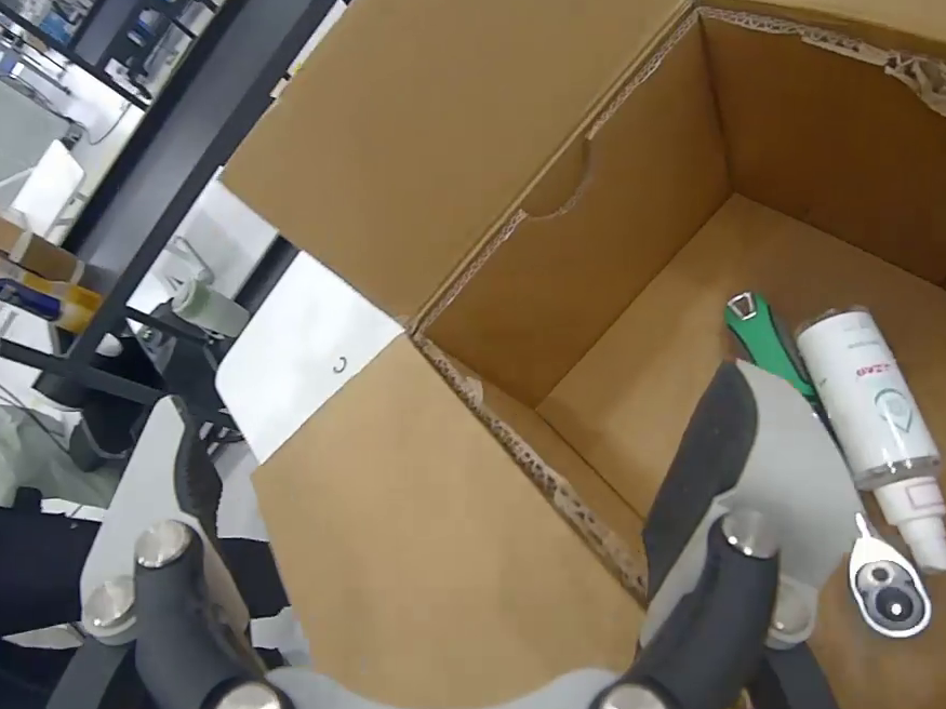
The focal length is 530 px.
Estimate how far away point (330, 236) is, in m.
0.271
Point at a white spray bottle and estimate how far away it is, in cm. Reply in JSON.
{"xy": [871, 406], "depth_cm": 26.6}
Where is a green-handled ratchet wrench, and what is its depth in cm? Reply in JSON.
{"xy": [768, 333], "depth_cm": 32.2}
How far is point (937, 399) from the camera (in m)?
0.283
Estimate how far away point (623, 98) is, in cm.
28.6
